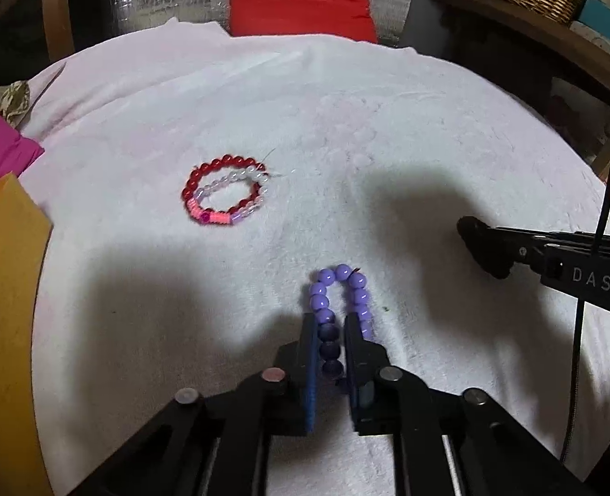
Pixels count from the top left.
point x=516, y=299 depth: 0.144m
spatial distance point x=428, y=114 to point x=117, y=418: 0.384m
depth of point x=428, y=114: 0.277m
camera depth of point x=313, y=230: 0.171m
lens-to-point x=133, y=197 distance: 0.181m
